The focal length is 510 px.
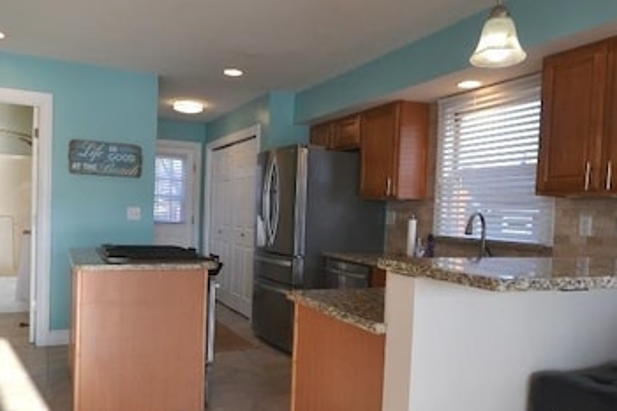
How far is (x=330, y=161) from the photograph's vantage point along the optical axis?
4.19 meters

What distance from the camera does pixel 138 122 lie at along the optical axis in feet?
14.8

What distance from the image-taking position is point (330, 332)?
5.94 feet

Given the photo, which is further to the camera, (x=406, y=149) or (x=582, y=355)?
(x=406, y=149)

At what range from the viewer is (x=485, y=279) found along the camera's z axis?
3.89ft

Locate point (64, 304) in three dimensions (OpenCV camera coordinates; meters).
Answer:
(-2.06, 0.84, 4.22)

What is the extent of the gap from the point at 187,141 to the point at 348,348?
212 inches

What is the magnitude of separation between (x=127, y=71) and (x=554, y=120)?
11.2 ft

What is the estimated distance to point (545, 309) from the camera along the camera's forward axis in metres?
1.60

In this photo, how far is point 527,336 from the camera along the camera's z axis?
1570 mm

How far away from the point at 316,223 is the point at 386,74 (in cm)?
124

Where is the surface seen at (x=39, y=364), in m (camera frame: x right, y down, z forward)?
(-1.98, 1.17, 3.66)

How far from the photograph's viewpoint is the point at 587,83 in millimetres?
2580

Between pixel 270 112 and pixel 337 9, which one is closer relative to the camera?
pixel 337 9

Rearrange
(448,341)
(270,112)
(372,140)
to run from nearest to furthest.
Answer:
(448,341), (372,140), (270,112)

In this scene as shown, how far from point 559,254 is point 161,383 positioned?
239 cm

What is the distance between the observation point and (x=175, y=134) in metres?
6.57

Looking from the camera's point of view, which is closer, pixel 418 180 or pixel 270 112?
pixel 418 180

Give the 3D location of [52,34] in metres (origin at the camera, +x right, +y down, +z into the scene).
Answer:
(-1.78, -1.18, 3.58)

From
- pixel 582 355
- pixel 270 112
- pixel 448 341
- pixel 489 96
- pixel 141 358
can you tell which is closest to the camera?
pixel 448 341

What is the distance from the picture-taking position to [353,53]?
3.80 m

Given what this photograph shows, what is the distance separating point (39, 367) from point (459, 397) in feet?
10.6

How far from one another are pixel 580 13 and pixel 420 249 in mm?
1924
